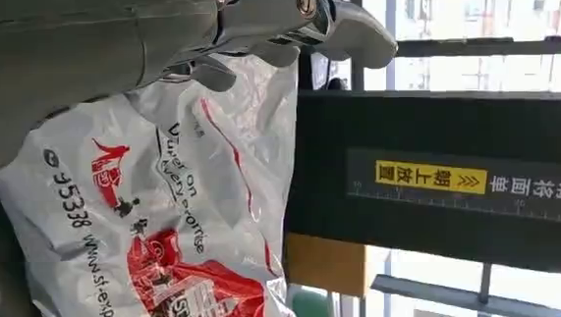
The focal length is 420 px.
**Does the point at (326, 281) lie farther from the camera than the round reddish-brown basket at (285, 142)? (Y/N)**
no round reddish-brown basket visible

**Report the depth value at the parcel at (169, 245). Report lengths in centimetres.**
18.4 centimetres

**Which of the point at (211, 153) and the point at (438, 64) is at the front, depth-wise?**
the point at (211, 153)

